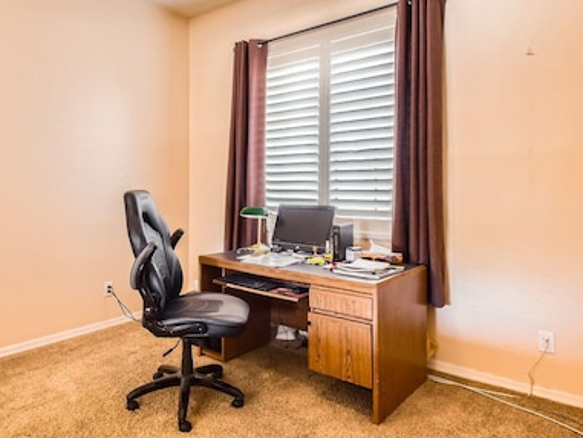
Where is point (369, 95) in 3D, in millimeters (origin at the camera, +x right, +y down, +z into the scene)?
(504, -836, 2963)

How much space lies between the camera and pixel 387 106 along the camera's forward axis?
2.89 metres

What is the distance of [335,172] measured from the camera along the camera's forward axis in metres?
3.14

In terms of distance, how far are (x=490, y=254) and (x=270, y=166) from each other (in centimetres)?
168

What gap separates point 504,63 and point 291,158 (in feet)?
4.90

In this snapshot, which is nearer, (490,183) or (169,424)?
(169,424)

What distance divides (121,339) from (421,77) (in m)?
2.71

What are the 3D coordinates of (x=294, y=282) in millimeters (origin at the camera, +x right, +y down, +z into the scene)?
(0, 366, 2549)

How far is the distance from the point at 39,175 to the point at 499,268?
119 inches

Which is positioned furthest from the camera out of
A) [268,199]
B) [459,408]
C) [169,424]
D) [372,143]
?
[268,199]

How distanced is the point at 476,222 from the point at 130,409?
2.17 m

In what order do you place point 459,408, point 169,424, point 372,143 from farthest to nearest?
1. point 372,143
2. point 459,408
3. point 169,424

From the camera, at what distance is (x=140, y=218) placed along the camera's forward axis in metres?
2.13

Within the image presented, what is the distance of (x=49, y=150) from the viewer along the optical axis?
2870 mm

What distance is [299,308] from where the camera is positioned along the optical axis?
302 centimetres

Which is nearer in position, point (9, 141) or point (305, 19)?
point (9, 141)

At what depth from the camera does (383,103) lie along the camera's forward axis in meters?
2.91

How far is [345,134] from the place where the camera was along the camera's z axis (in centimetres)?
308

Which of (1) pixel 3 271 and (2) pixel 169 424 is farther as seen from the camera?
(1) pixel 3 271

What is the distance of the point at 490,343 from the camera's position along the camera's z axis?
268 centimetres

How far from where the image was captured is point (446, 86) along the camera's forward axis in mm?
2710

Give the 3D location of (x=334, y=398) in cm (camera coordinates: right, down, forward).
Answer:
(21, 96, 240)

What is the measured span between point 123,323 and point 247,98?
6.96 ft
